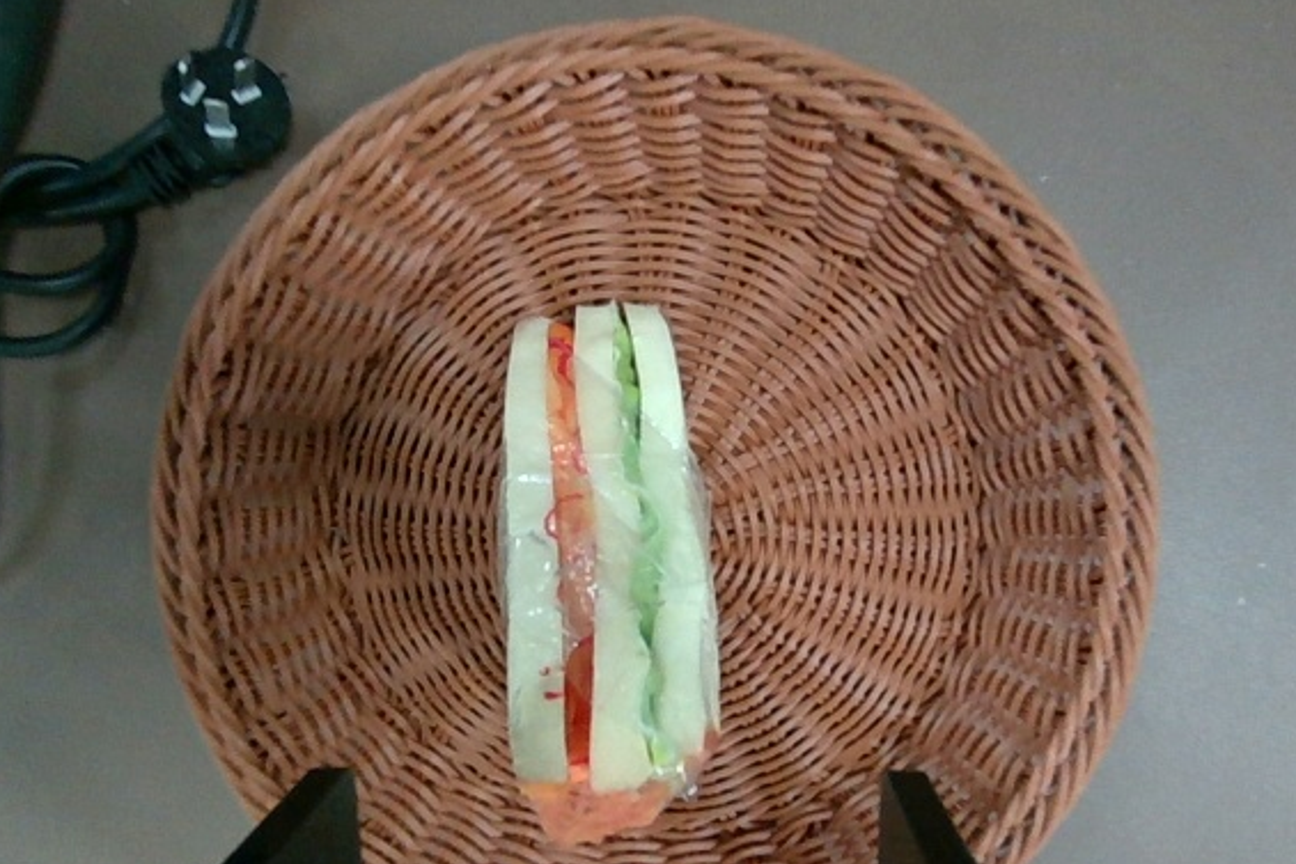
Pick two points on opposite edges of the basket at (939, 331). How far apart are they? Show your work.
Physical span ≈ 28.9 cm
Opposite edges: (174, 395), (1140, 646)
Span in pixels = √((1140 − 174)² + (646 − 395)²) = 998 px
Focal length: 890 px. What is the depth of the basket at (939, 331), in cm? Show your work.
Distance = focal length × physical span ÷ span in pixels = 890 × 28.9 ÷ 998 = 25.8 cm
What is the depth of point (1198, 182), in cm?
29.3
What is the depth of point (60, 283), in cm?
29.7
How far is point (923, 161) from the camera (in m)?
0.240
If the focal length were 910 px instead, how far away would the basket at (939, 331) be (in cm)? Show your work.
Distance = focal length × physical span ÷ span in pixels = 910 × 28.9 ÷ 998 = 26.4 cm
